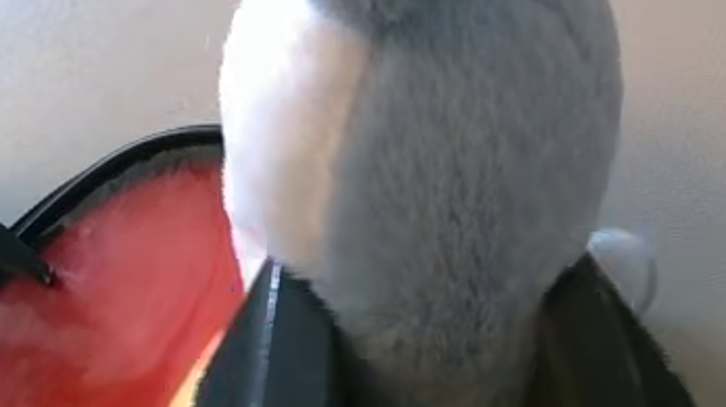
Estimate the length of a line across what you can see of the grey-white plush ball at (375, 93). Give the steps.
True span ≈ 5.2 cm
Edges: (224, 53), (613, 157)
Span in the image = √((613 - 224)² + (157 - 53)²) = 403 px
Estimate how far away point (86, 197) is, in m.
0.224
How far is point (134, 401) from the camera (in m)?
0.186
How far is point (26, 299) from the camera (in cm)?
21.3
